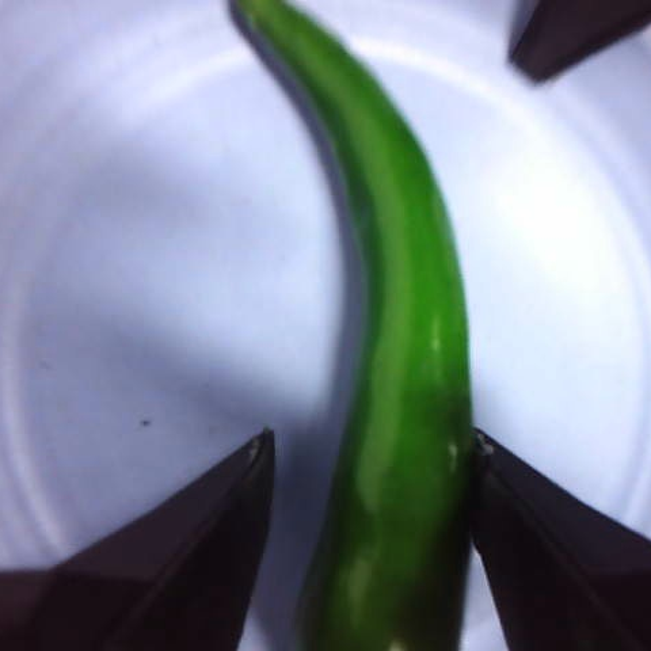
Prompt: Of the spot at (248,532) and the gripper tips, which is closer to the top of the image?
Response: The gripper tips are closer to the top edge than the spot at (248,532).

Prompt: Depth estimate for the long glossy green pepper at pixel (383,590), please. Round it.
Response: The camera sees the long glossy green pepper at pixel (383,590) at a depth of 11 centimetres.

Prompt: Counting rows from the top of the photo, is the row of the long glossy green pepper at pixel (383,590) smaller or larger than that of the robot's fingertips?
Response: The row number is larger for the long glossy green pepper at pixel (383,590).

